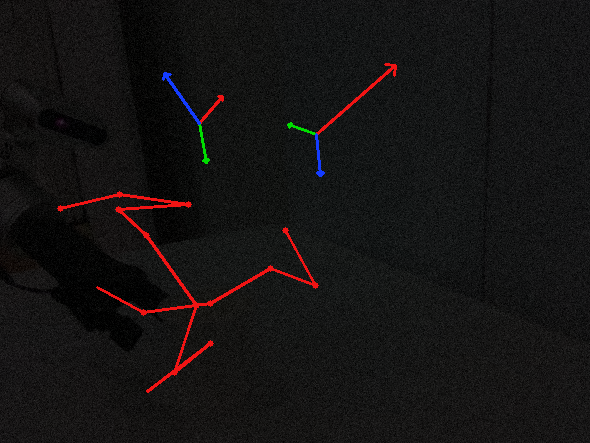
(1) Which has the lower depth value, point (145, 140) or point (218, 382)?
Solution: Looks like point (218, 382).
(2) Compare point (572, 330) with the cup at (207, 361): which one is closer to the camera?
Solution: Looks like the cup at (207, 361).
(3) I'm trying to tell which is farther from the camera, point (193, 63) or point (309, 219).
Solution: Point (193, 63), by depth.
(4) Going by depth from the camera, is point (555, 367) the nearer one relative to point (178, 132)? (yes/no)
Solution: Yes.
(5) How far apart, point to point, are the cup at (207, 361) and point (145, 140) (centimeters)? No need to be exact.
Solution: Looks like 150 centimeters.
